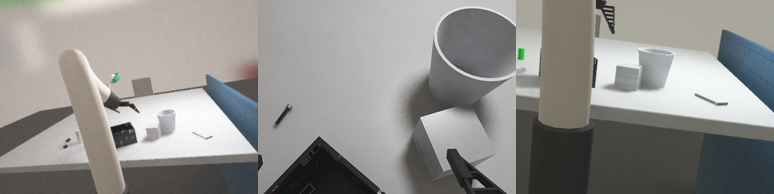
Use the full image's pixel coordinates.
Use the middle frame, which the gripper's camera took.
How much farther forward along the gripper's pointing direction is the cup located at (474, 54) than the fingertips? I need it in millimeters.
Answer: 170 mm.
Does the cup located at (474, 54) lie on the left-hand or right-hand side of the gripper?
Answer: Right.
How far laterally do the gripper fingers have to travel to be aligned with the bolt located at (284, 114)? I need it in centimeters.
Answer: Left by 8.7 cm.
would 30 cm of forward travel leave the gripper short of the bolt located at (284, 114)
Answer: Nope.
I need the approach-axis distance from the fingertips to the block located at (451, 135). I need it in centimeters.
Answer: 7.4 cm.
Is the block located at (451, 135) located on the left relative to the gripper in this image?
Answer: Nope.
